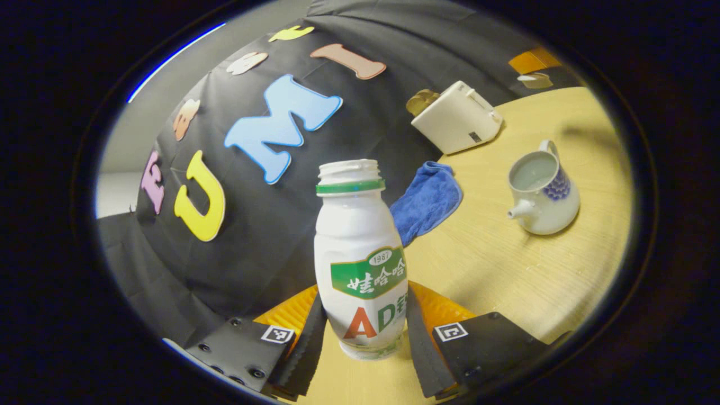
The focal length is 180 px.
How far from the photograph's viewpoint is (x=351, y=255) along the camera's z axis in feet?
0.28

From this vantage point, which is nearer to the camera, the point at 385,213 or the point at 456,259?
the point at 385,213

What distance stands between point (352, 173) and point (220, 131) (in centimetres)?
72.2

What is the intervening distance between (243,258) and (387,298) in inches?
27.83

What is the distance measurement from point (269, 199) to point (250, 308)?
664mm

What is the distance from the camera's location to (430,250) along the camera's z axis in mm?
299

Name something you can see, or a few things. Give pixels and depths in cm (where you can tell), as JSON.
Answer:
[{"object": "wooden table", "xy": [506, 270], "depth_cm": 13.7}, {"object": "open teapot", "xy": [541, 194]}]

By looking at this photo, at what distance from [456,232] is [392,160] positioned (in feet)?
1.17

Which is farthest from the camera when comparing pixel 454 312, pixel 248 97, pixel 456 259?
pixel 248 97

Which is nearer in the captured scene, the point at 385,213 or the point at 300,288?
the point at 385,213

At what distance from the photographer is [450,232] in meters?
0.29

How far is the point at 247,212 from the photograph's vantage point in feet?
1.80

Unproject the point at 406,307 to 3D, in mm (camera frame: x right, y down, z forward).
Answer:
(33, 80, 105)

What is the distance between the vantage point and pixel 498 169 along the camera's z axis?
0.26 meters

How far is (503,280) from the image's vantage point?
0.432 ft

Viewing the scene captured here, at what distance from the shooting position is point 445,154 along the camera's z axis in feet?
1.78

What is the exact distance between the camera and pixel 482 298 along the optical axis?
0.14 meters

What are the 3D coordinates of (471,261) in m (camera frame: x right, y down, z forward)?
(0.149, 0.085, 0.198)
